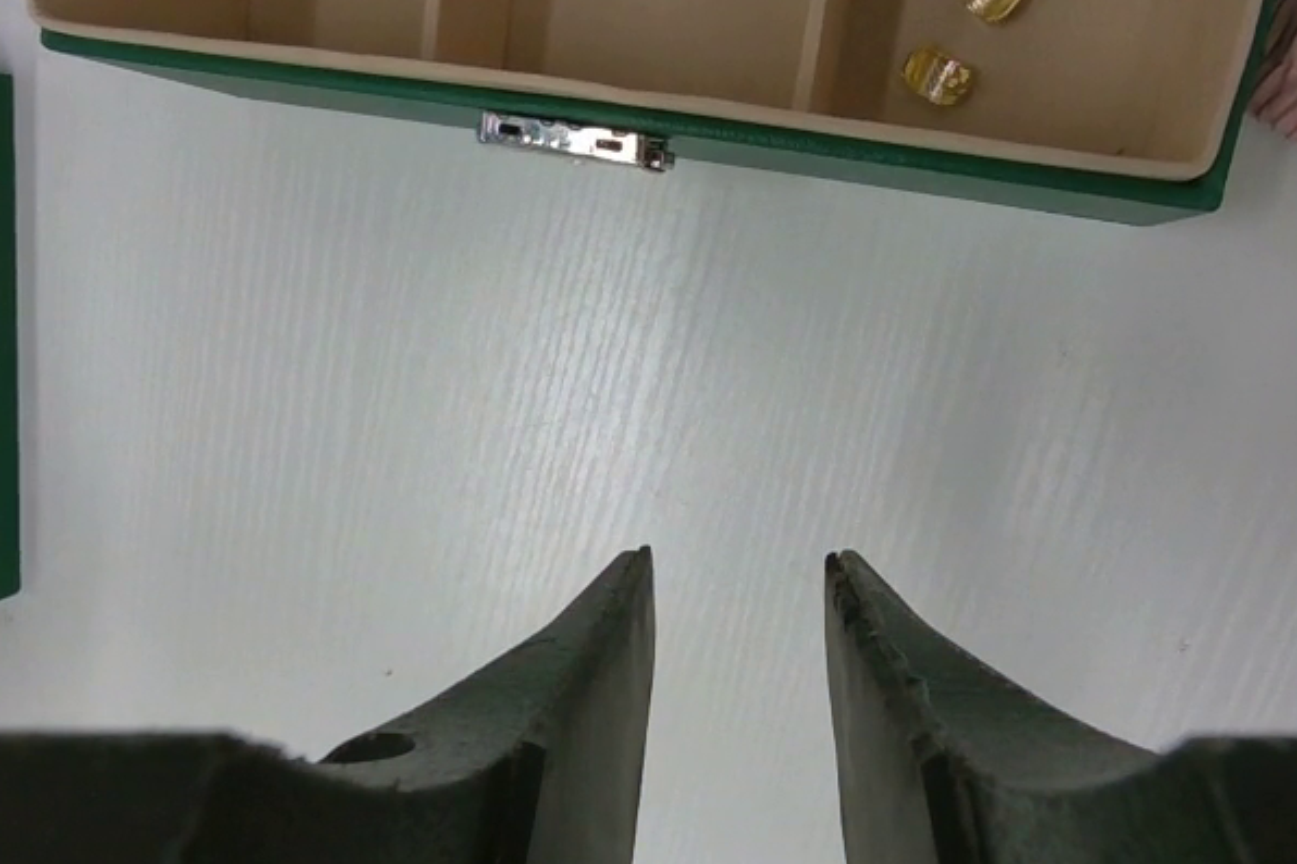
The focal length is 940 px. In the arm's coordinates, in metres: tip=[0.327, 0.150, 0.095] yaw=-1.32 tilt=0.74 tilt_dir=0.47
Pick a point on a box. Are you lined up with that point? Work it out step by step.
Box: pixel (651, 51)
Spot straight below the gripper: (808, 473)
Offset right in the picture ~ -0.037 m
Offset up in the picture ~ 0.099 m
Picture right, in the arm's axes = (cos(yaw), sin(yaw)) = (cos(-1.32), sin(-1.32)) = (0.248, -0.969)
Picture up, in the arm's axes = (-sin(yaw), cos(yaw)) = (0.969, 0.248)
Move = offset right * picture right + offset up * picture up = -0.037 * (0.248, -0.969) + 0.099 * (0.969, 0.248) = (0.087, 0.060) m
New position = tip + move = (0.327, 0.150) + (0.087, 0.060) = (0.414, 0.210) m
Distance to move = sqrt(0.087**2 + 0.060**2) = 0.106 m
Lined up (within 0.02 m)? 0.106 >= 0.02, so no
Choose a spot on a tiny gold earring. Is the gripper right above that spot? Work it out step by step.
Tiny gold earring: pixel (939, 77)
Spot straight below the gripper: (808, 473)
Offset right in the picture ~ 0.029 m
Offset up in the picture ~ 0.090 m
Picture right, in the arm's axes = (cos(yaw), sin(yaw)) = (cos(-1.32), sin(-1.32)) = (0.248, -0.969)
Picture up, in the arm's axes = (-sin(yaw), cos(yaw)) = (0.969, 0.248)
Move = offset right * picture right + offset up * picture up = 0.029 * (0.248, -0.969) + 0.090 * (0.969, 0.248) = (0.094, -0.006) m
New position = tip + move = (0.327, 0.150) + (0.094, -0.006) = (0.421, 0.144) m
Distance to move = sqrt(0.094**2 + (-0.006)**2) = 0.094 m
Lined up (within 0.02 m)? 0.094 >= 0.02, so no
